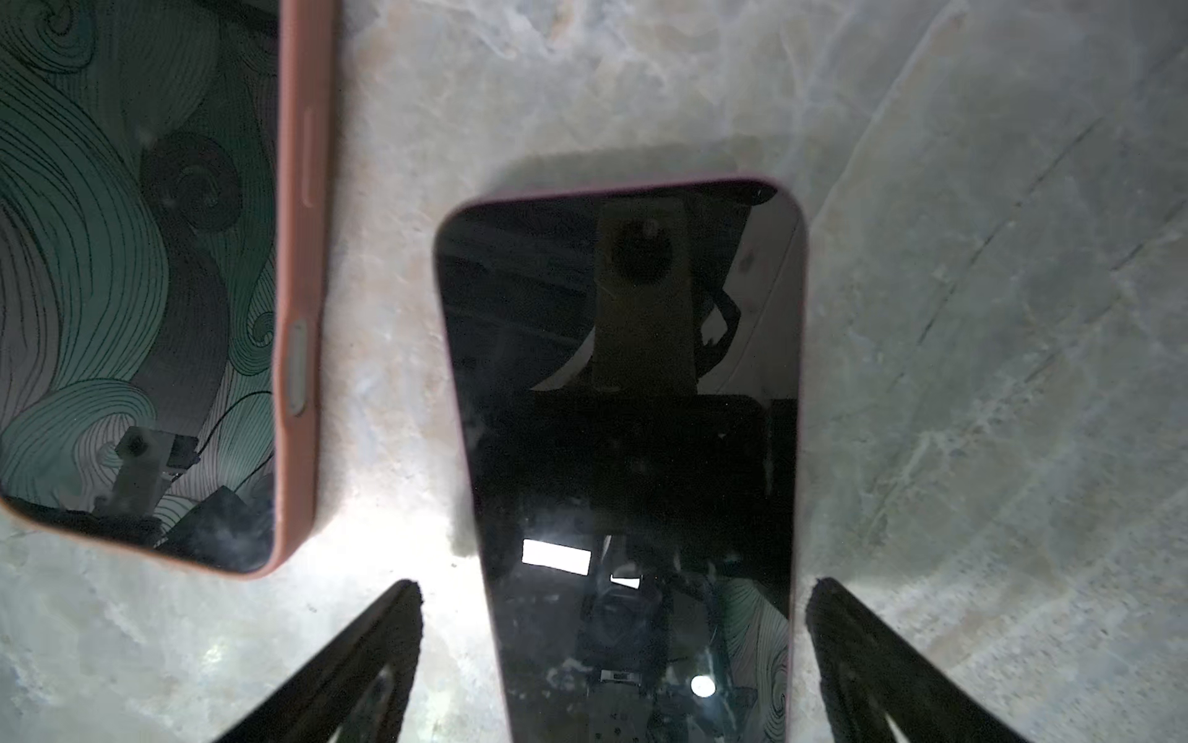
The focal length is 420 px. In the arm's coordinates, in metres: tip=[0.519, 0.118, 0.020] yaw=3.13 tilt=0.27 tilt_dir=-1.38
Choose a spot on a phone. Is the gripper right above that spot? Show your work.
Phone: pixel (645, 550)
Going straight down, the gripper lands at: (606, 594)
Error right in the image: about 0.009 m
Error up in the image: about 0.011 m
Image right, in the arm's axes = (cos(yaw), sin(yaw)) = (cos(3.13), sin(3.13)) = (-1.000, 0.012)
Image up, in the arm's axes = (-sin(yaw), cos(yaw)) = (-0.012, -1.000)
Move = error right * image right + error up * image up = 0.009 * (-1.000, 0.012) + 0.011 * (-0.012, -1.000) = (-0.009, -0.011) m
Target = tip + move = (0.519, 0.118) + (-0.009, -0.011) = (0.510, 0.107) m
Length of the move = sqrt((-0.009)^2 + (-0.011)^2) = 0.014 m
Lined up (within 0.02 m)? 0.014 < 0.02, so yes
